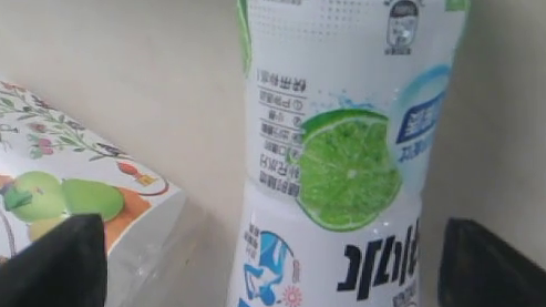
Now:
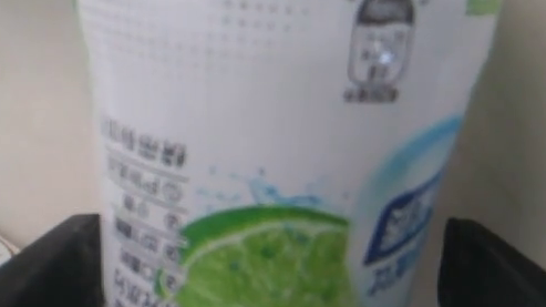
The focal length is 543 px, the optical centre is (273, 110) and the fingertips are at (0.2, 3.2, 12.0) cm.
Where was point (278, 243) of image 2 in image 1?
[352, 129]
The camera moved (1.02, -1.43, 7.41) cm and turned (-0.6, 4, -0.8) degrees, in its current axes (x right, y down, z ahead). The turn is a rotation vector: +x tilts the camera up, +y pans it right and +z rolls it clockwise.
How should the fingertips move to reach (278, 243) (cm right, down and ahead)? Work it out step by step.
Match in image 1: (352, 129)
Lens distortion: small
Without the rotation = (352, 129) rotated by (0.6, -4, 0.8) degrees = (313, 124)
Shift in y = 124 − 243 = -119 px
Pixels from centre = 124 − 110 = 14 px
Depth = (focal length × move down − pixels from centre × move ahead) / shift = (543 × (-1.43) − 14 × 7.41) / (-119) = (-776.49 − 103.74) / (-119) = -880.23 / (-119) = 7.4 cm
Right of the camera = (x − centre x) × depth / focal length = (278 − 273) × 7.4 / 543 = 0.1 cm
Down from the camera = (y − centre y) × depth / focal length = (243 − 110) × 7.4 / 543 = 1.8 cm
From the fingertips = (right, down, depth) − fingertips = (0.1, 1.8, 7.4) − (0.2, 3.2, 12.0) = (-0.1, -1.4, -4.6) cm
Between the fingers? no
